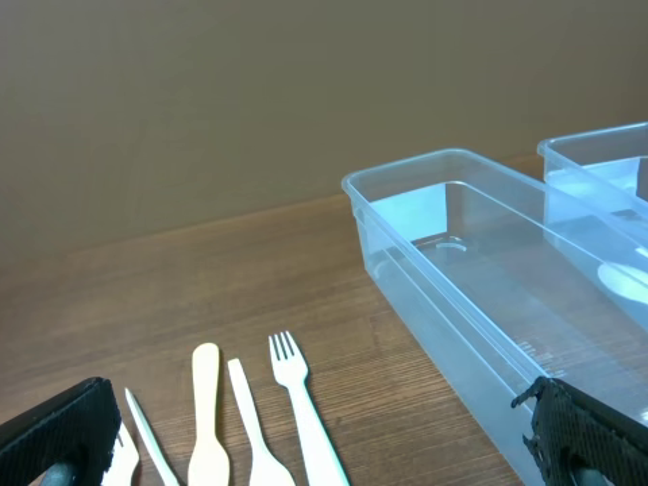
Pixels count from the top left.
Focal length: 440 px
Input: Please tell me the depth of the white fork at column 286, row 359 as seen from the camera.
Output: ~359 millimeters
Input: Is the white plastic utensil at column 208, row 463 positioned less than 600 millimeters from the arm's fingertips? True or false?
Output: true
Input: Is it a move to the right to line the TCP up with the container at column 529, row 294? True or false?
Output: true
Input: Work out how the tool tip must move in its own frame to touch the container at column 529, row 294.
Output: right: 177 millimeters, down: 135 millimeters and forward: 253 millimeters
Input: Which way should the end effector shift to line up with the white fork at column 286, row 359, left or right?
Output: left
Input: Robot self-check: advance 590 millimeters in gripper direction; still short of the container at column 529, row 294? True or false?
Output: false
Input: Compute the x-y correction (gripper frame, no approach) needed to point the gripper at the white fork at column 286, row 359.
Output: left: 33 millimeters and down: 171 millimeters
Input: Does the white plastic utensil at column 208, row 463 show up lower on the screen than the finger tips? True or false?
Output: true
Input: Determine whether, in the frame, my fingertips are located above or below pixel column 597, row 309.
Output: below
